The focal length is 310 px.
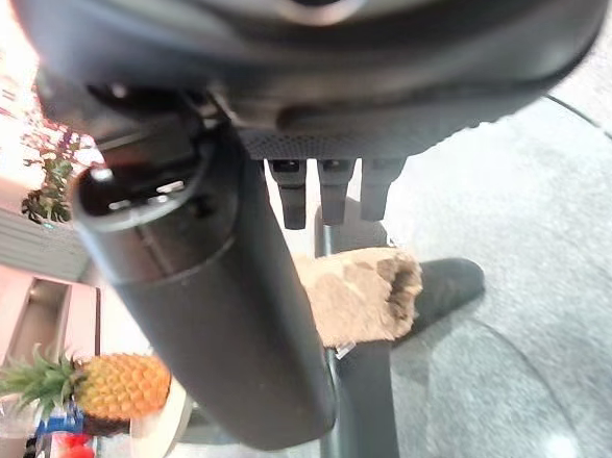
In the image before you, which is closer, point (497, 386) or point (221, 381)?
point (221, 381)

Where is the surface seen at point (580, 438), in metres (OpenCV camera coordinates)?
(0.343, 0.262, 0.369)

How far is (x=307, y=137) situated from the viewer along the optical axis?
6.9 centimetres

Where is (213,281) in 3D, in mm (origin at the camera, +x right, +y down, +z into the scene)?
(-19, 11, 63)

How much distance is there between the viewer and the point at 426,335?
567 millimetres

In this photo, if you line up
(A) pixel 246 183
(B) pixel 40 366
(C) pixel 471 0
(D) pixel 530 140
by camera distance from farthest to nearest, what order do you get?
(D) pixel 530 140 > (B) pixel 40 366 > (A) pixel 246 183 > (C) pixel 471 0

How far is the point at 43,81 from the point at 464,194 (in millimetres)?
686

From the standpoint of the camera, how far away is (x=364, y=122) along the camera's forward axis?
0.063m

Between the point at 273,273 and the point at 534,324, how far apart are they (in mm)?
531

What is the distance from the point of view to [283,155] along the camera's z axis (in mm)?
79

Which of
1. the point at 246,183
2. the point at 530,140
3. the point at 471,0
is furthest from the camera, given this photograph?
the point at 530,140

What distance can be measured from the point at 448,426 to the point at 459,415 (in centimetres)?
2.6

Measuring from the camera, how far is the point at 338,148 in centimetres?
7.3

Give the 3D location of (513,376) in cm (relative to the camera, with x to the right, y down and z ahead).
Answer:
(30.4, 21.7, 44.6)

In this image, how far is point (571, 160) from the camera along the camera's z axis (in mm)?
512

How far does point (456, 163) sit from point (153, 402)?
0.720m

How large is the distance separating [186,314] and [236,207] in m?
0.025

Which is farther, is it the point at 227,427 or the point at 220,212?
the point at 227,427

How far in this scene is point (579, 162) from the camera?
50.4 centimetres

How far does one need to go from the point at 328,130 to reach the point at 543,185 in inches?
24.07

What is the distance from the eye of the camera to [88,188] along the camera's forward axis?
64mm

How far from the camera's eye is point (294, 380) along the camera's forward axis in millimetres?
84

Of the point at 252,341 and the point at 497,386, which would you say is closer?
the point at 252,341
